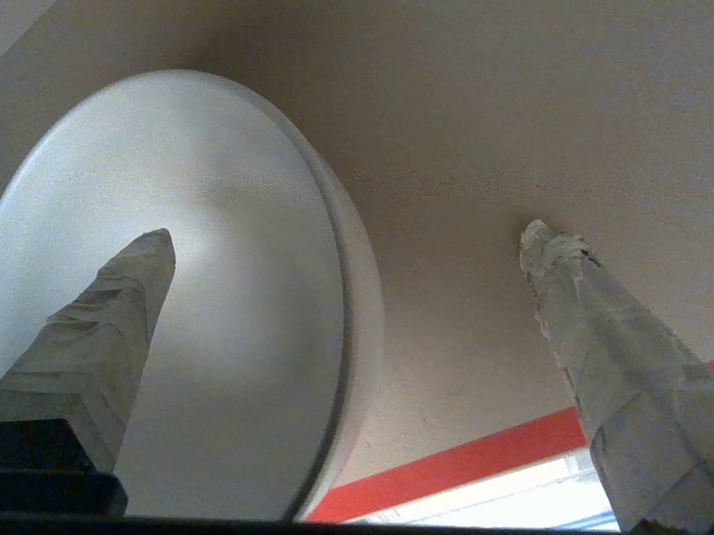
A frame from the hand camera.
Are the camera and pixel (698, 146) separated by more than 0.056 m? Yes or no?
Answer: yes
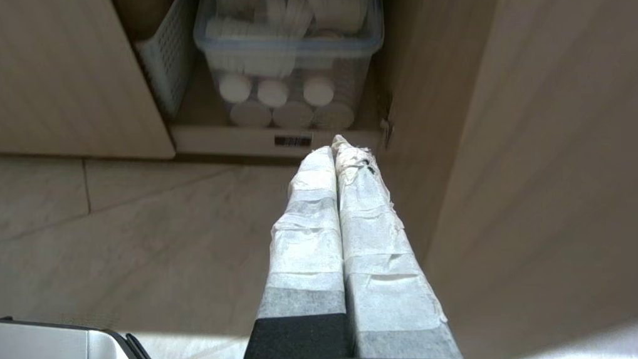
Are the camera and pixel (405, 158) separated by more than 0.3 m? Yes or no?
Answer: yes
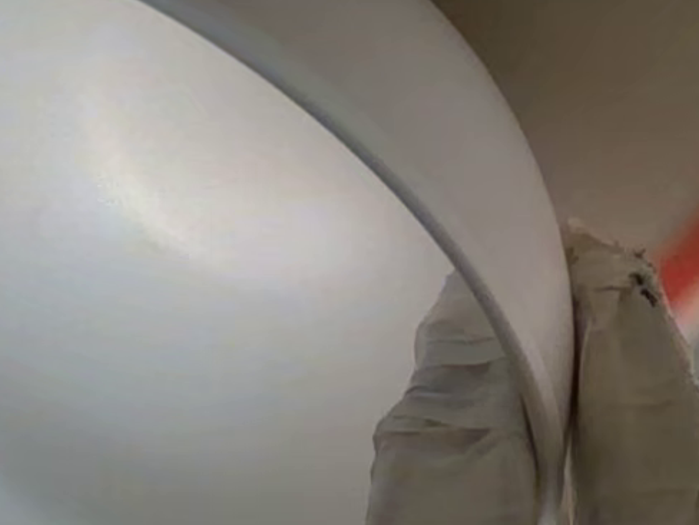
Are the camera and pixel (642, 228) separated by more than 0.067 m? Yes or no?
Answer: yes
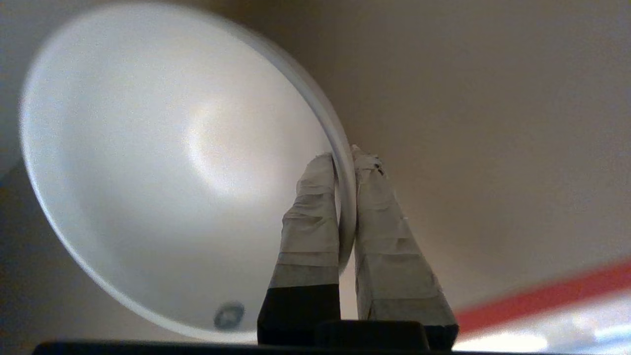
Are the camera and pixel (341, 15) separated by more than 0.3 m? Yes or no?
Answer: no
